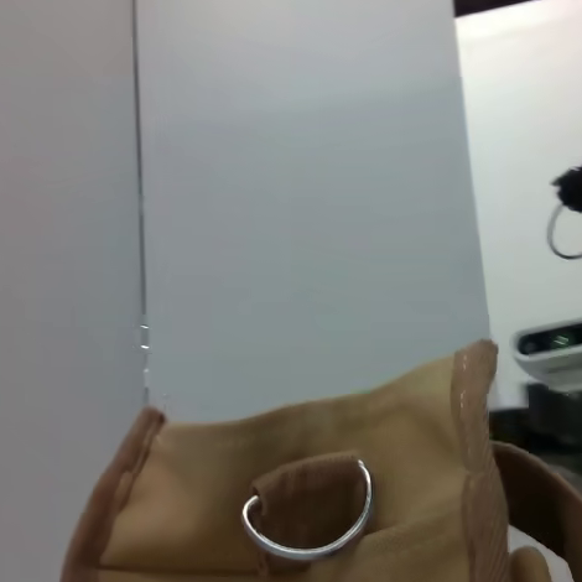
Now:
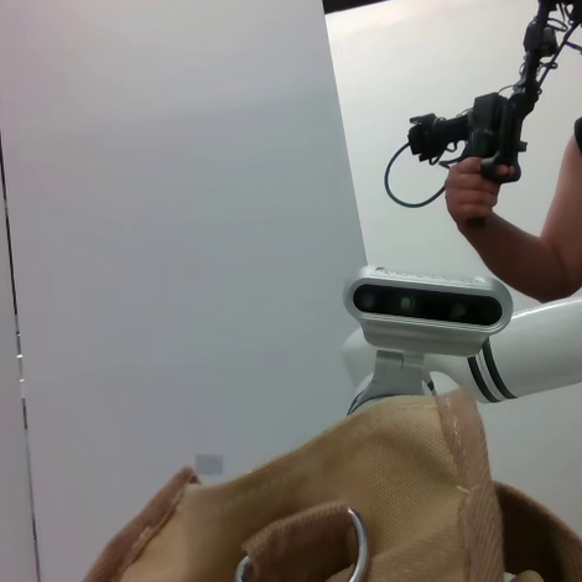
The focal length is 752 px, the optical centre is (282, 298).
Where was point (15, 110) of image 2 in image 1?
[154, 104]
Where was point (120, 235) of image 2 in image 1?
[243, 222]
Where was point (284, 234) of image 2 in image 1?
[399, 226]
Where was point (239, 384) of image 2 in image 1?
[347, 369]
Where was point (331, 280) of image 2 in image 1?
[443, 272]
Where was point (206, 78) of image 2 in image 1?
[331, 74]
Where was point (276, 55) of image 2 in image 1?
[401, 50]
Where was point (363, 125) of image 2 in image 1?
[495, 129]
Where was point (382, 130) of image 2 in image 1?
[514, 134]
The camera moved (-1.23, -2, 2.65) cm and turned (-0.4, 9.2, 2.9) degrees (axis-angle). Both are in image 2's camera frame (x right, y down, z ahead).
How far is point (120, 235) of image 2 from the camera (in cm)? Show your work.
Match in image 1: (243, 222)
Lens distortion: small
Corrected for the turn = (243, 222) rotated by (0.4, -9.2, -2.9) degrees = (116, 220)
Shift in y = 220 - 235 = -15 px
Pixels from centre = 220 - 298 = -78 px
Depth = (focal length * move down - pixels from centre * move ahead) / shift = (752 * (-2) - (-78) * 2.65) / (-15) = (-1504 - (-206.7)) / (-15) = -1297.3 / (-15) = 86.5 cm
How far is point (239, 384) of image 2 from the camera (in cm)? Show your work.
Match in image 1: (347, 369)
Lens distortion: small
Corrected for the turn = (347, 369) rotated by (0.4, -9.2, -2.9) degrees = (229, 363)
Shift in y = 363 - 384 = -21 px
Pixels from centre = 363 - 298 = 65 px
Depth = (focal length * move down - pixels from centre * move ahead) / shift = (752 * (-2) - 65 * 2.65) / (-21) = (-1504 - 172.25) / (-21) = -1676.25 / (-21) = 79.8 cm
